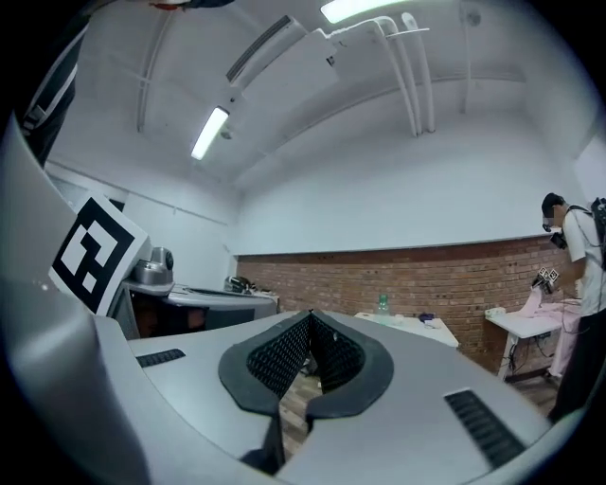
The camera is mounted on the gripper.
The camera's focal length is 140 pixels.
**Which of the spot at (348, 165) and the bottle at pixel (383, 304) is at the greater distance from the camera?**
the spot at (348, 165)

**Which of the spot at (299, 203) and the spot at (289, 324) is at the greater distance from the camera?**
the spot at (299, 203)

**Which of the spot at (295, 160) and the spot at (437, 182) is at the greater distance from the camera?**
the spot at (295, 160)

**Which of the spot at (365, 212) and the spot at (293, 206) is at the greater distance from the camera?**
the spot at (293, 206)

